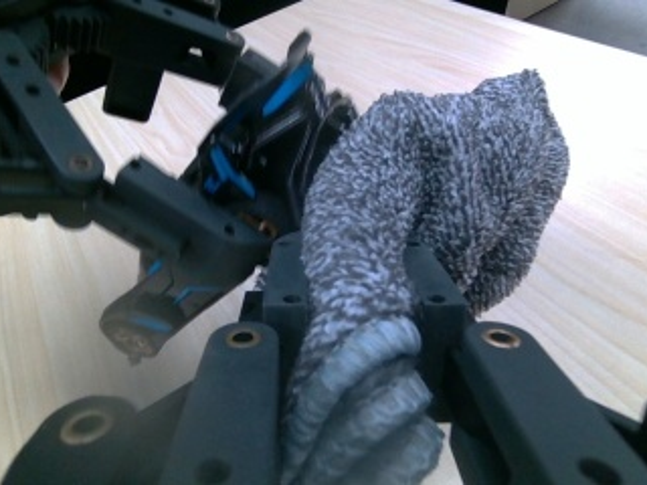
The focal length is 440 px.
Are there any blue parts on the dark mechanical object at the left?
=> Yes, it has several bright blue parts.
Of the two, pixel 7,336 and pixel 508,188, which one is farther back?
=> pixel 7,336
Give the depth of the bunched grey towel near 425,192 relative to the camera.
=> Maybe 3.8 inches.
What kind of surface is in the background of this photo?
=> A light wood-grain tabletop
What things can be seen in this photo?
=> Grey fuzzy cloth, black gripper jaws, black mechanical parts with blue accents, table
